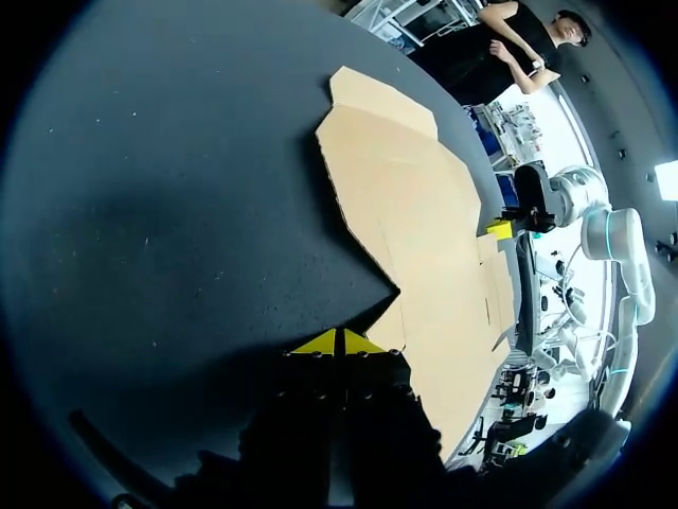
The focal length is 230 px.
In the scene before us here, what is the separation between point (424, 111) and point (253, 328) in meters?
0.28

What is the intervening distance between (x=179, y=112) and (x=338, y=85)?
0.12 metres

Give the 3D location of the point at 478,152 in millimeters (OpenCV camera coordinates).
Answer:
(353, -249, 457)

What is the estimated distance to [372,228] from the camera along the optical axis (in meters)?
0.12

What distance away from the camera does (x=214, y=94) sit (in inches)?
3.32

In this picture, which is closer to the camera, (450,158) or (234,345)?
(234,345)

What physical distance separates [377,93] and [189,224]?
18.7 cm

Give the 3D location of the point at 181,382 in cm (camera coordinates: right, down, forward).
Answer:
(-5.9, 5.0, 5.6)

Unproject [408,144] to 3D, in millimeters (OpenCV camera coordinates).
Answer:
(64, -99, 190)

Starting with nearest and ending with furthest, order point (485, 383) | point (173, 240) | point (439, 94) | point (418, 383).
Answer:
point (173, 240) < point (418, 383) < point (485, 383) < point (439, 94)

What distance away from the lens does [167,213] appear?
67mm

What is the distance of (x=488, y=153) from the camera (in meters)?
3.26

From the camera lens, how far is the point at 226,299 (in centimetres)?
7.6

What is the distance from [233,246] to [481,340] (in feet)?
0.94

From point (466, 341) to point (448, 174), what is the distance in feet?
0.64

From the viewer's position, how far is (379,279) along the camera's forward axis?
129 mm

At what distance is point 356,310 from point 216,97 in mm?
138

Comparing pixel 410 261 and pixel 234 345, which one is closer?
pixel 234 345

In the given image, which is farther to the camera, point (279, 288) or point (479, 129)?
point (479, 129)

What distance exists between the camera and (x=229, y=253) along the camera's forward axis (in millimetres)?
81

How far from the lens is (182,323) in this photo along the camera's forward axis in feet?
0.21

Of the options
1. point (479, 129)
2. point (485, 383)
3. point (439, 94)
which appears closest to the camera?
point (485, 383)

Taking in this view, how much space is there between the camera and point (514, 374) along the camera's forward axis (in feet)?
8.28
